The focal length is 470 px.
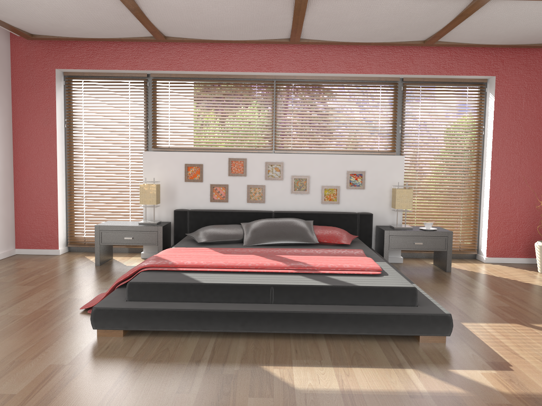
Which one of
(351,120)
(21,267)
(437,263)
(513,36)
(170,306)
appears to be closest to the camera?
(170,306)

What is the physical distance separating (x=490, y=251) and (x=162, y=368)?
14.0 feet

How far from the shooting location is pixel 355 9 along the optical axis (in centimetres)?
383

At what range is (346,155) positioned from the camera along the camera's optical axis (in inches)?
204

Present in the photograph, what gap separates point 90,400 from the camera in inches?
82.3

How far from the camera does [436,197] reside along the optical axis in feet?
18.0

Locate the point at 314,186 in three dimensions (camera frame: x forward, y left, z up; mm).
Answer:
(5220, -486, 180)

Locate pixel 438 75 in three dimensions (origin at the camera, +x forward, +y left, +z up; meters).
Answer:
(5.25, -1.87, 1.42)

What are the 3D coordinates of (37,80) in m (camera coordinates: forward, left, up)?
(5.25, 2.61, 1.38)

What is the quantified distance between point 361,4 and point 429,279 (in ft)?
8.44

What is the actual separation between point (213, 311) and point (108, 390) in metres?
0.80

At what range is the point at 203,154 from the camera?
520cm

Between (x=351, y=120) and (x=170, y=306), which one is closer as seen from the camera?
(x=170, y=306)

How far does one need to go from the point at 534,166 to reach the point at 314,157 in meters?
2.49

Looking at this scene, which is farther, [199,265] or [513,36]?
[513,36]

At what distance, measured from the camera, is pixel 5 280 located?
4174 mm

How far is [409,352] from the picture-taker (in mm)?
2708

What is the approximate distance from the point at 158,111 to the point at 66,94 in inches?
42.5

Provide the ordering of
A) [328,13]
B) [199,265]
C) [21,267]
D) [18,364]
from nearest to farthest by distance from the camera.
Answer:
[18,364] → [199,265] → [328,13] → [21,267]

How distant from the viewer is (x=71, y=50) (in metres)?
5.22

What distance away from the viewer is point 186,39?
491 centimetres

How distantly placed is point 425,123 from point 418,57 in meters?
0.75
